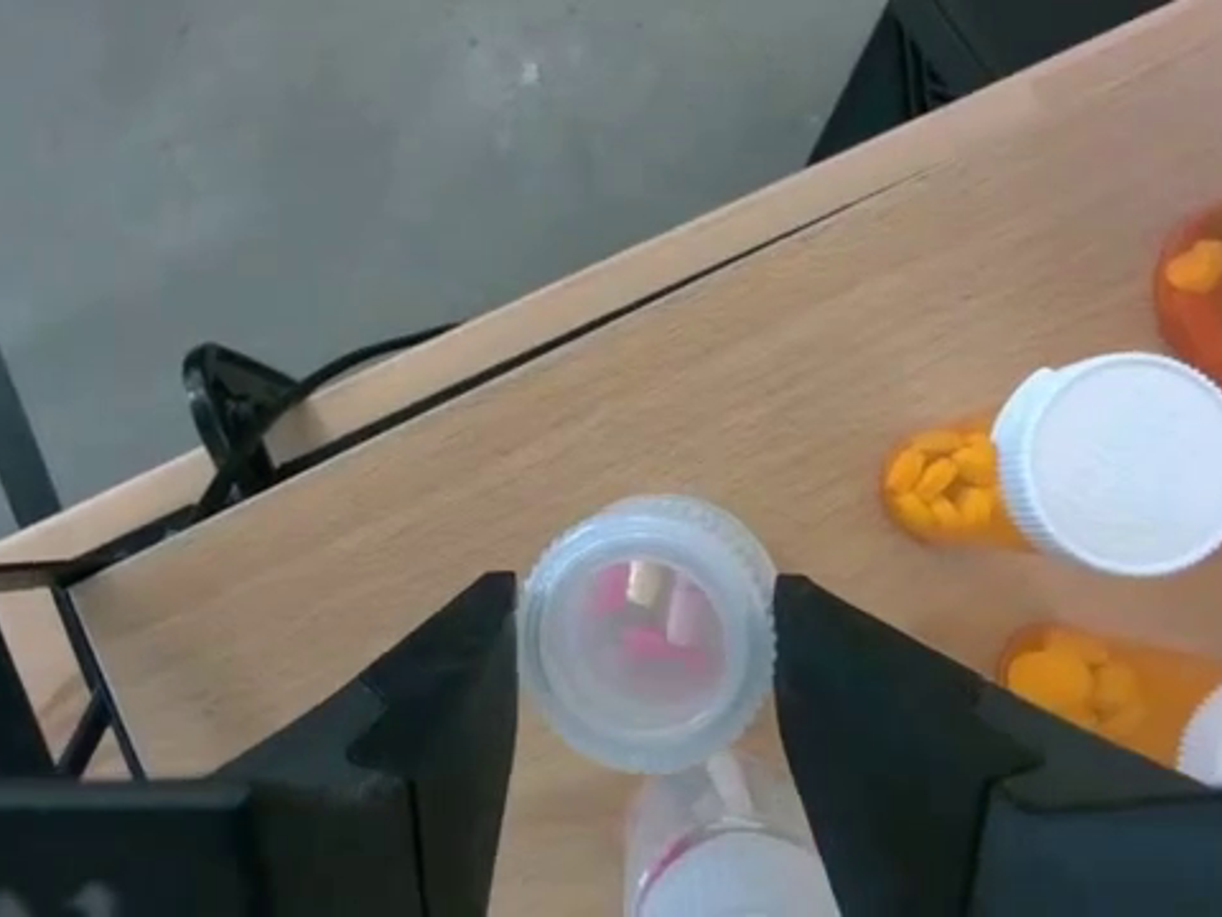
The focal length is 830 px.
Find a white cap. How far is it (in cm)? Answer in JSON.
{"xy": [1118, 434], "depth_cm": 9.5}
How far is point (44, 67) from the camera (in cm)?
122.9
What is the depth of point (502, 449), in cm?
16.1
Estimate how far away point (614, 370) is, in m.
0.160
